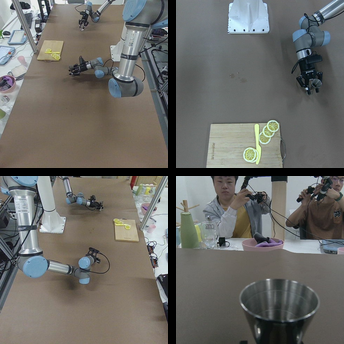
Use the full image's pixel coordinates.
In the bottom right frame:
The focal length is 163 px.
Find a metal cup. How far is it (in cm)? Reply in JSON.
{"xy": [279, 305], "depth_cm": 12.1}
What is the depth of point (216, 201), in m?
1.309
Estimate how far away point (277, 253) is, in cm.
55.0
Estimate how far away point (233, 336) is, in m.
0.219
